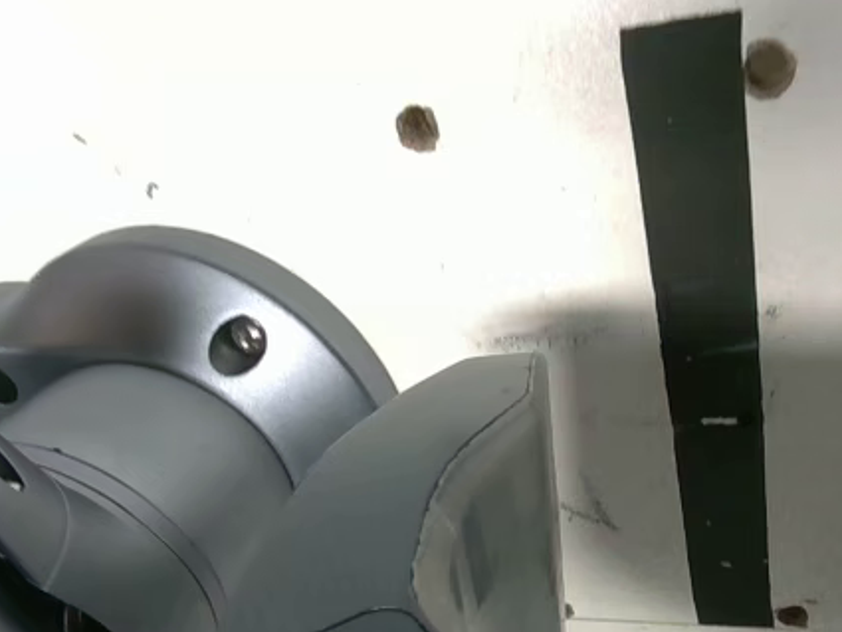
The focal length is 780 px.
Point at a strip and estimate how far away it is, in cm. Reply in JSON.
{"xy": [684, 66], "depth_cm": 13.1}
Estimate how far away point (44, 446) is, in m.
0.147
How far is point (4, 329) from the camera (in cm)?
17.5
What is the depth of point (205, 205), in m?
0.167
